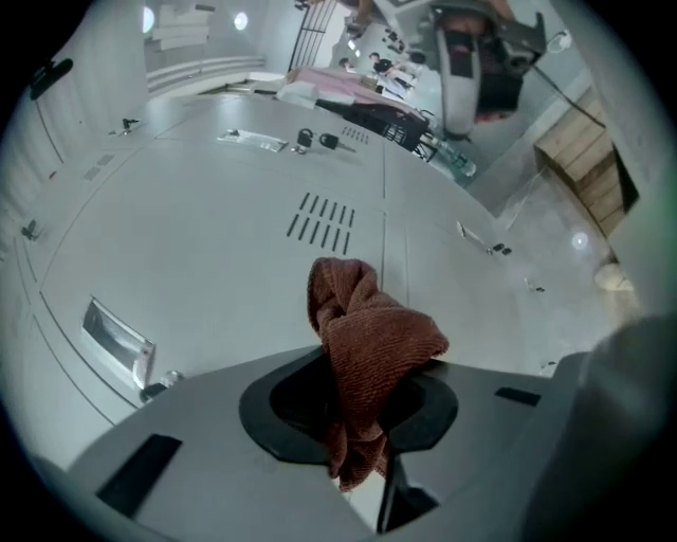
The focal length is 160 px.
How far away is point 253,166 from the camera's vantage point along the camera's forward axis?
158 mm

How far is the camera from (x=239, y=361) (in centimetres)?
8.6

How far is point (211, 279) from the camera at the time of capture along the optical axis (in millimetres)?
99

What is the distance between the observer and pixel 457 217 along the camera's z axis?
0.917 ft

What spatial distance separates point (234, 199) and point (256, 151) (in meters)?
0.098

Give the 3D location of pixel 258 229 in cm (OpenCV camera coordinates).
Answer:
(-7.1, -3.5, 12.9)

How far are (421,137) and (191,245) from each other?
1.212 m

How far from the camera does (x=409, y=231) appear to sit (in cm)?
19.8

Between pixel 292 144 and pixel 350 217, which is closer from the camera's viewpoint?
pixel 350 217

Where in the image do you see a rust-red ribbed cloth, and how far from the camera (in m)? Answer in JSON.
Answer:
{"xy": [369, 333], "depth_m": 0.079}

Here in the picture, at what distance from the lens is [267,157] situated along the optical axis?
172 millimetres

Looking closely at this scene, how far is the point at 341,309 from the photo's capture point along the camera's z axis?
0.102 metres

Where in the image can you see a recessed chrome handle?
[115, 338]

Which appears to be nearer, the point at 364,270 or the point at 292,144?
the point at 364,270

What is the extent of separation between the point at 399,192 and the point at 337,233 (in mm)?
152

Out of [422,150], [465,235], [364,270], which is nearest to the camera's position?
[364,270]

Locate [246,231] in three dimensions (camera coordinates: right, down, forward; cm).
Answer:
(-8.0, -3.3, 12.4)

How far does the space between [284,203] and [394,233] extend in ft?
0.421

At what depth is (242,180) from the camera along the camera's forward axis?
0.475ft
